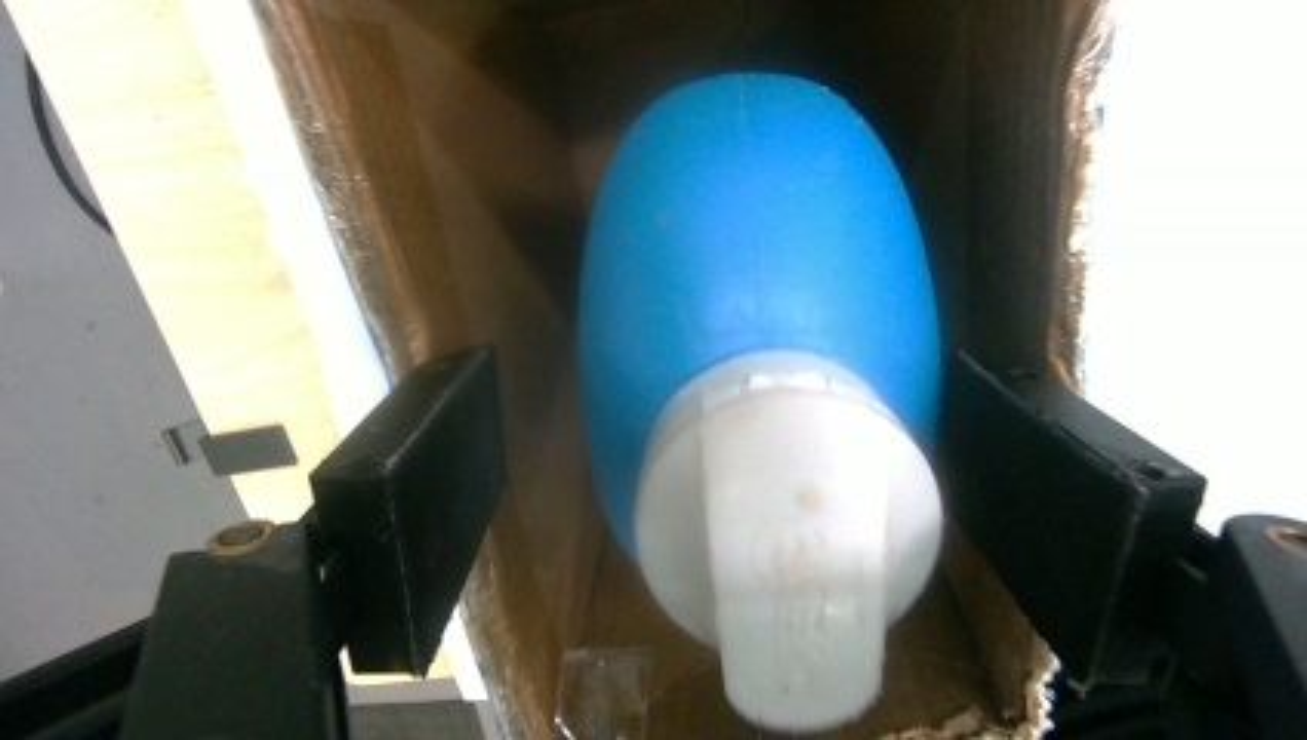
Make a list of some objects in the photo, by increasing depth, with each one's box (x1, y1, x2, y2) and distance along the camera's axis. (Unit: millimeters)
blue soap bottle: [580, 74, 940, 731], 84 mm
brown cardboard box: [256, 0, 1097, 737], 131 mm

